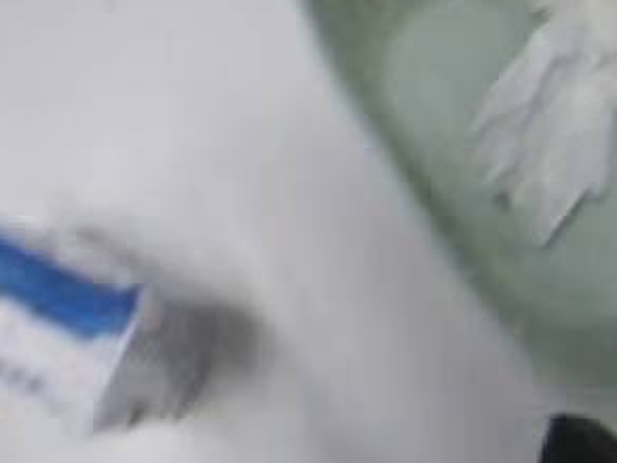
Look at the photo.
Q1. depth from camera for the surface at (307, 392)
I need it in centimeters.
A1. 32.5 cm

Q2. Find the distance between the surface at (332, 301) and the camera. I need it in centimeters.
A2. 33.0 cm

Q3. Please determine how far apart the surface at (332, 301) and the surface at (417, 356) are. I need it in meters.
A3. 0.031 m

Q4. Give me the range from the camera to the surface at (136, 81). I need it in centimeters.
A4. 34.3 cm

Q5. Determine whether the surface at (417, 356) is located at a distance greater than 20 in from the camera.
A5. no

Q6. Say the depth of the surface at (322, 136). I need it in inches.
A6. 13.3 in

